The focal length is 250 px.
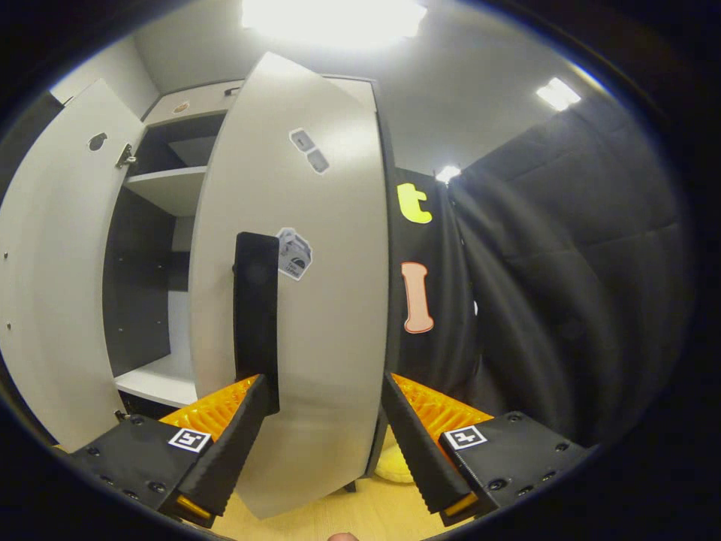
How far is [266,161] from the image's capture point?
0.835 feet

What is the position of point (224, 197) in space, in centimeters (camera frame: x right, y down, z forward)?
(-14.9, -9.4, 22.6)

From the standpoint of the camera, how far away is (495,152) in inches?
34.87

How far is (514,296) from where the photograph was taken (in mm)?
804

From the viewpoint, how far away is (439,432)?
77 mm

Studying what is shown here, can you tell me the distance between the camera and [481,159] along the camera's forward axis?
0.972 metres

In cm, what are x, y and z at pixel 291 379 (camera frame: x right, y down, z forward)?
(-7.7, 14.6, 24.9)

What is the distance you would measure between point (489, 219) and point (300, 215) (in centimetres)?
96.2

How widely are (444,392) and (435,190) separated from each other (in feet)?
3.628

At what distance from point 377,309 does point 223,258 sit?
199 mm

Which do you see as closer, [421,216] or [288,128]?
[288,128]

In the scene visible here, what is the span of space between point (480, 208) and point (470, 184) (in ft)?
0.536

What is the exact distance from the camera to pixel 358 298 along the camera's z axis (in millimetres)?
297

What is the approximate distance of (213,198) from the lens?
0.720ft

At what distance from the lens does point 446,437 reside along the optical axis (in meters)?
0.068

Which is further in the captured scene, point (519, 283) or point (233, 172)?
point (519, 283)

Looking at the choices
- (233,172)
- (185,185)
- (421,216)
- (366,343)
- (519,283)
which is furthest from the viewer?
(421,216)

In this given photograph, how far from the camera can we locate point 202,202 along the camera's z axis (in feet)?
0.700

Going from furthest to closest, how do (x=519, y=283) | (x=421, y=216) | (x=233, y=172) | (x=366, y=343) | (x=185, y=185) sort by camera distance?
(x=421, y=216)
(x=519, y=283)
(x=185, y=185)
(x=366, y=343)
(x=233, y=172)

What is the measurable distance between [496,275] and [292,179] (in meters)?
0.921

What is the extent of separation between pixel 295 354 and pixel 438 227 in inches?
39.47

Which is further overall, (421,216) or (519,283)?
(421,216)

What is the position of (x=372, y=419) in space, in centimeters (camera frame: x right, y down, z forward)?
(2.8, 24.9, 29.3)
